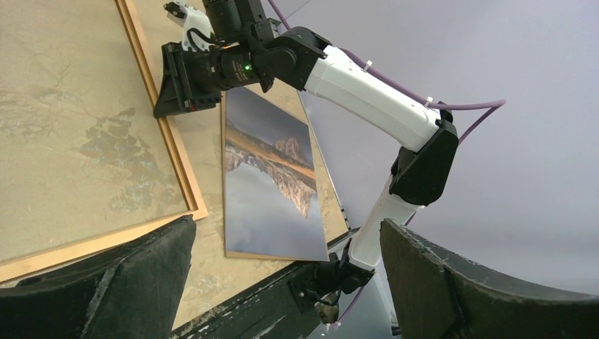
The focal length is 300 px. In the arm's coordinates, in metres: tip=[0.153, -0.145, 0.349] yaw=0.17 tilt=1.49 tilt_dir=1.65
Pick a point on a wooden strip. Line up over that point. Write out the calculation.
Wooden strip: pixel (173, 141)
Where the gripper would land: (58, 309)
Gap right in the image ≈ 0.060 m
Gap up in the image ≈ 0.270 m
Image right, in the arm's axes = (cos(yaw), sin(yaw)) = (cos(0.17), sin(0.17)) = (0.986, 0.169)
Image up, in the arm's axes = (-sin(yaw), cos(yaw)) = (-0.169, 0.986)
Move = gap right × image right + gap up × image up = 0.060 × (0.986, 0.169) + 0.270 × (-0.169, 0.986) = (0.014, 0.276) m
New position = tip + move = (0.153, -0.145) + (0.014, 0.276) = (0.167, 0.131) m
Length of the move = √(0.014² + 0.276²) = 0.276 m
Already lined up (within 0.02 m)? 0.276 ≥ 0.02, so no
